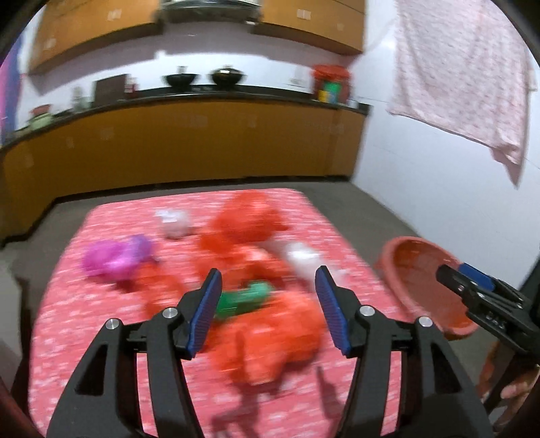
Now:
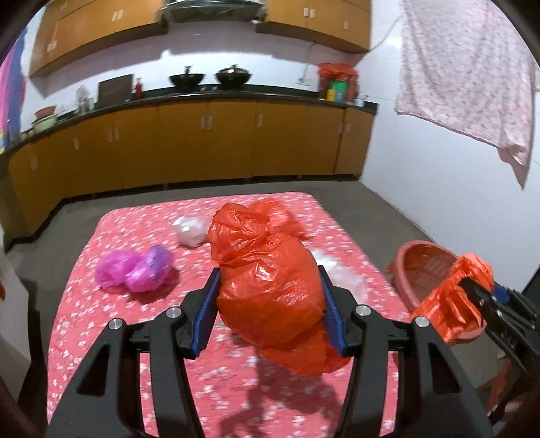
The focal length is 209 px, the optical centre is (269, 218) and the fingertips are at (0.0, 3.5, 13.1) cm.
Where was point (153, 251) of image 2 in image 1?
[137, 240]
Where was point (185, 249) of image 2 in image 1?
[169, 240]
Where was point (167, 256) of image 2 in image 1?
[152, 246]
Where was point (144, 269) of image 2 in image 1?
[128, 258]
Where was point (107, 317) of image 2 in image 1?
[90, 306]
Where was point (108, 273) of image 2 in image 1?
[92, 263]
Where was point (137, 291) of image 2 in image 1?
[120, 280]
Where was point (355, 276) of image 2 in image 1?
[339, 269]
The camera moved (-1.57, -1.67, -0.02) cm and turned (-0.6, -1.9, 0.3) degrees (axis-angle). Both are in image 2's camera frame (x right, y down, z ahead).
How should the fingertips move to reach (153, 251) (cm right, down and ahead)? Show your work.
Same point in image 1: (137, 240)
Lens distortion: too large to triangulate
Depth ≈ 24.7 cm
Right of the camera ≈ -15.6 cm
Down from the camera ≈ 4.4 cm
Offset = (right, down, depth) - fingertips = (-15.6, 4.4, 24.7) - (0.0, 3.5, 13.1) = (-15.6, 0.9, 11.6) cm
Between the fingers? no
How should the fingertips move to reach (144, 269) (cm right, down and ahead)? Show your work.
Same point in image 1: (128, 258)
Lens distortion: too large to triangulate
Depth ≈ 22.9 cm
Right of the camera ≈ -16.2 cm
Down from the camera ≈ 6.6 cm
Offset = (right, down, depth) - fingertips = (-16.2, 6.6, 22.9) - (0.0, 3.5, 13.1) = (-16.2, 3.1, 9.8) cm
Between the fingers? no
